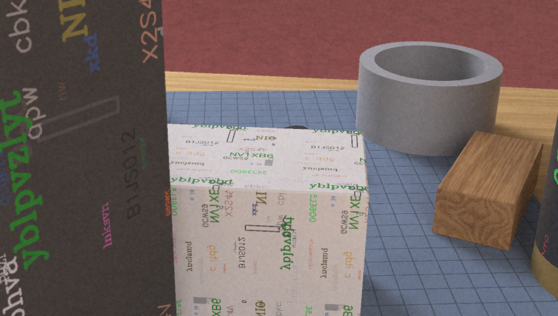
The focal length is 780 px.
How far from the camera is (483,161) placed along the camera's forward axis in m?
0.434

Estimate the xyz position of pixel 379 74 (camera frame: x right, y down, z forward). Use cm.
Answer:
(6.5, -5.4, 50.2)

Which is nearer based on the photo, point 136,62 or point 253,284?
point 136,62

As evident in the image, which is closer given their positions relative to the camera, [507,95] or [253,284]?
[253,284]

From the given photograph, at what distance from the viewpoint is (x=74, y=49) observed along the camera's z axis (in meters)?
0.210

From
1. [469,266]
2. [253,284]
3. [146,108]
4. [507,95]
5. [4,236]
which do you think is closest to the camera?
[4,236]

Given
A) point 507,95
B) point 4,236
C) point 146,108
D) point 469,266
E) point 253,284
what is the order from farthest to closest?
point 507,95
point 469,266
point 253,284
point 146,108
point 4,236

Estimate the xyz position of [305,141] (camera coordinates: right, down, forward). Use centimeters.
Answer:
(1.2, -0.7, 34.4)

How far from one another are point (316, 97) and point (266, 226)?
0.302 m

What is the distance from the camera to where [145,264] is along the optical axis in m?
0.258

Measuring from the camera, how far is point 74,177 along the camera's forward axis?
0.223 meters

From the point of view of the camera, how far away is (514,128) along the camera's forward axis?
555 millimetres

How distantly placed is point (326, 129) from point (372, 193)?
0.097 m

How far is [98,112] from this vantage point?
0.223 m

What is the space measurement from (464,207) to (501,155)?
0.056 meters

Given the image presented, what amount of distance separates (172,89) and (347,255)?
1.101 feet

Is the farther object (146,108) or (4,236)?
(146,108)

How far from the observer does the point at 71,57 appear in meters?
0.210

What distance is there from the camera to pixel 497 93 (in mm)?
513

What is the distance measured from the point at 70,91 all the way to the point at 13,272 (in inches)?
2.06

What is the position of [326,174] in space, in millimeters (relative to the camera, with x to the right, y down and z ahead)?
(19, 7, 315)

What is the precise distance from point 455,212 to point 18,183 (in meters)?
0.256

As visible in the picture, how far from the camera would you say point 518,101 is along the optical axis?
603 mm
